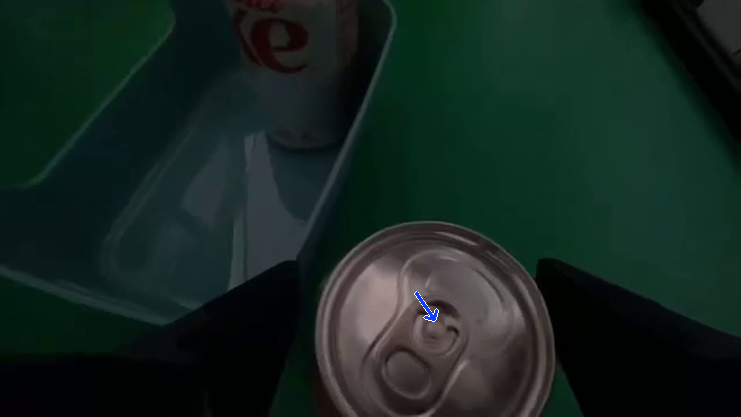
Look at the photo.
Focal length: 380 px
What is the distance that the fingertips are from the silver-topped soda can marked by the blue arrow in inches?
1.0 inches
